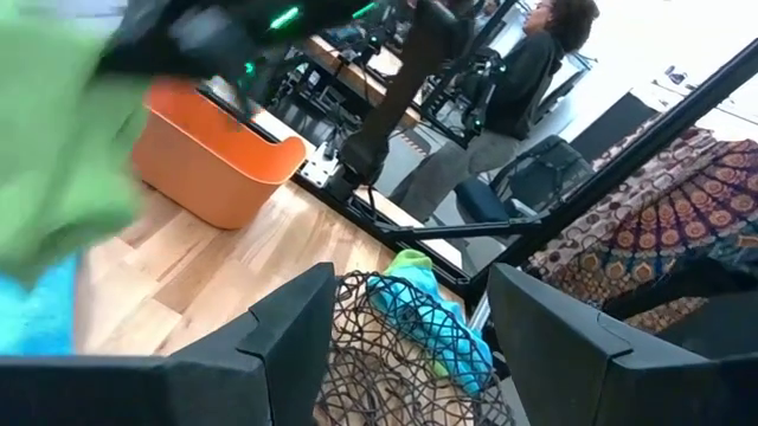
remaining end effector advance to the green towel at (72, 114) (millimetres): 139
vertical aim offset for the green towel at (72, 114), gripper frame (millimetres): 35 up
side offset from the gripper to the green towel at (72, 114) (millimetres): 197 left
